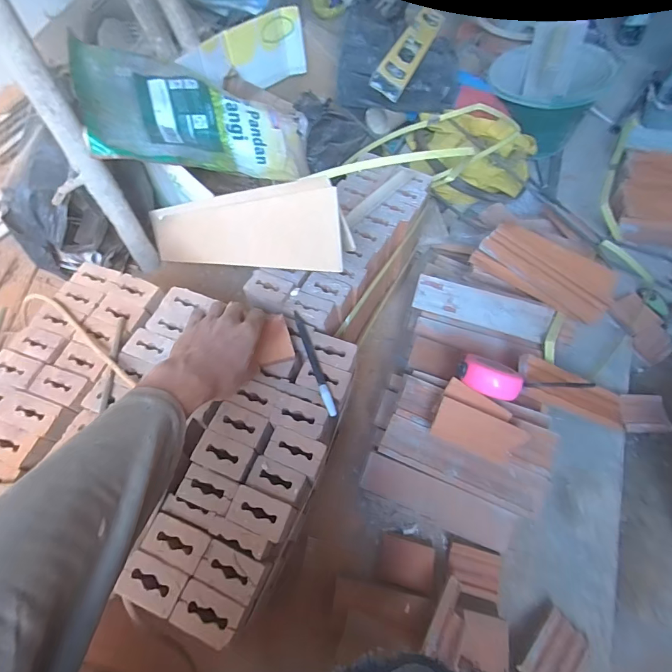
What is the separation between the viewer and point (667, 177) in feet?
2.690

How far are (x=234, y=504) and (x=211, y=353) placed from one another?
0.543 ft

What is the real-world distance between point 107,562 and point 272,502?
0.641ft

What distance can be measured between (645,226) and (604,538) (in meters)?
0.602

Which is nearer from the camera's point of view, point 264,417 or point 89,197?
point 264,417

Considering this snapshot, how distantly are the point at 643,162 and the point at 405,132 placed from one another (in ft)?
1.726

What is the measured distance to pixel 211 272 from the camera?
34.30 inches

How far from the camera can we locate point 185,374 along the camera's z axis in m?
0.346

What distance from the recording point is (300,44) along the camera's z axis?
984mm

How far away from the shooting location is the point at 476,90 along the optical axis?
910mm

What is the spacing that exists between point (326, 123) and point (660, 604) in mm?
1036

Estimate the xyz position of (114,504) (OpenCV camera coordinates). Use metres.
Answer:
(-0.142, 0.108, 0.252)

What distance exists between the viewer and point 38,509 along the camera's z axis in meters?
0.217

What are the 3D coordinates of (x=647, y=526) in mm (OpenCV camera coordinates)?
(483, 295, 607)

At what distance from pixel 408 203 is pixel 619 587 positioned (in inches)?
25.45

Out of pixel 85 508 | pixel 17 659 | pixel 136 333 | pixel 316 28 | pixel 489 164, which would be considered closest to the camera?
pixel 17 659

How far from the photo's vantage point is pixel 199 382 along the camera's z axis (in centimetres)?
34.9

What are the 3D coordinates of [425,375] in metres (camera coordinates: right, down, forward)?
(0.141, 0.063, 0.615)

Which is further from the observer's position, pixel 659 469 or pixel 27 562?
pixel 659 469

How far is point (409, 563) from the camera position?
1.877 feet

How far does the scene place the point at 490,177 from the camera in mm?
850

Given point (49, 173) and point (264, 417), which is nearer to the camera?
point (264, 417)

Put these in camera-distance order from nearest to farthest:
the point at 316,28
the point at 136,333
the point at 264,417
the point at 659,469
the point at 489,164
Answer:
the point at 264,417 < the point at 136,333 < the point at 659,469 < the point at 489,164 < the point at 316,28
